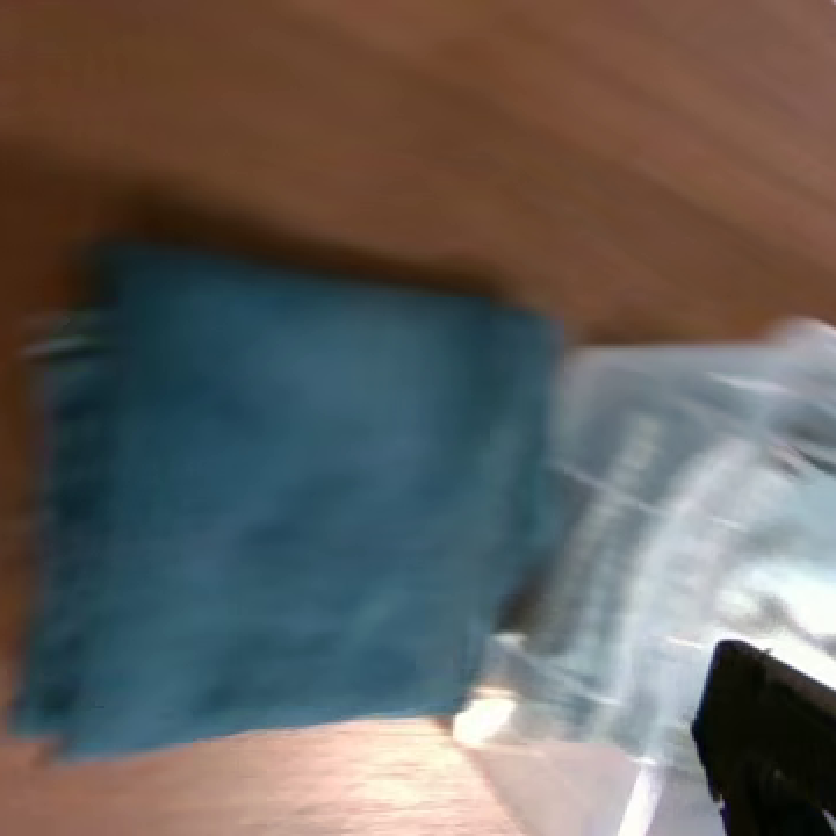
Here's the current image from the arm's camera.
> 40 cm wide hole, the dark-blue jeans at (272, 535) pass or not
yes
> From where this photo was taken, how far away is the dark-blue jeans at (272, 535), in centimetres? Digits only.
30.4
